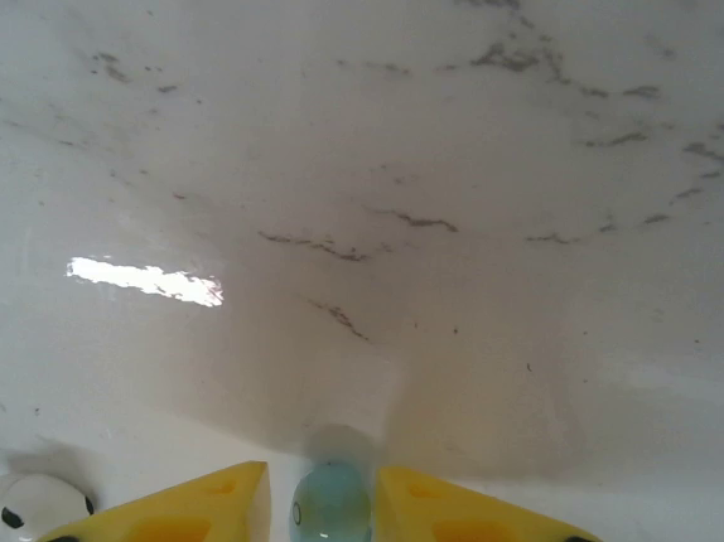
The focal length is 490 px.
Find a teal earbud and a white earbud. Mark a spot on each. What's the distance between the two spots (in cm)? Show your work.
Teal earbud: at (331, 513), depth ≈ 8.9 cm
White earbud: at (38, 499), depth ≈ 10.5 cm
Gap across the image ≈ 6.3 cm
Depth gap = 10.5 - 8.9 = 1.6 cm
Straight-line distance = √(gap across the image² + depth gap²) = √(6.3² + 1.6²) = 6.5 cm
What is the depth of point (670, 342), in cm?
7.6
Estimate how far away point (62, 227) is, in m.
0.082
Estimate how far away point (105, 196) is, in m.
0.078
